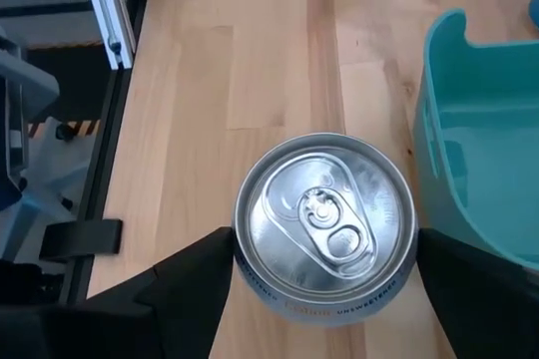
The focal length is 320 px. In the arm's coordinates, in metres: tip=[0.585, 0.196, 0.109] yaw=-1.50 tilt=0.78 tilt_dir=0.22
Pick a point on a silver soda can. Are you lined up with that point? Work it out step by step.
Silver soda can: pixel (324, 224)
Where the gripper would land, going straight down: (326, 236)
Gap right in the picture ≈ 0.000 m
Gap up in the picture ≈ 0.000 m
Picture right, in the arm's axes = (cos(yaw), sin(yaw)) = (cos(-1.50), sin(-1.50)) = (0.071, -0.997)
Picture up, in the arm's axes = (-sin(yaw), cos(yaw)) = (0.997, 0.071)
Move = gap right * picture right + gap up * picture up = 0.000 * (0.071, -0.997) + 0.000 * (0.997, 0.071) = (0.000, 0.000) m
Target = tip + move = (0.585, 0.196) + (0.000, 0.000) = (0.585, 0.196) m
Length of the move = sqrt(0.000^2 + 0.000^2) = 0.000 m
Lined up (within 0.02 m)? 0.000 < 0.02, so yes
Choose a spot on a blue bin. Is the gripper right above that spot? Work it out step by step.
Blue bin: pixel (515, 123)
Where the gripper would land, going straight down: (326, 236)
Gap right in the picture ≈ 0.134 m
Gap up in the picture ≈ 0.104 m
Picture right, in the arm's axes = (cos(yaw), sin(yaw)) = (cos(-1.50), sin(-1.50)) = (0.071, -0.997)
Picture up, in the arm's axes = (-sin(yaw), cos(yaw)) = (0.997, 0.071)
Move = gap right * picture right + gap up * picture up = 0.134 * (0.071, -0.997) + 0.104 * (0.997, 0.071) = (0.113, -0.126) m
Target = tip + move = (0.585, 0.196) + (0.113, -0.126) = (0.698, 0.070) m
Length of the move = sqrt(0.113^2 + (-0.126)^2) = 0.169 m
Lined up (within 0.02 m)? 0.169 >= 0.02, so no
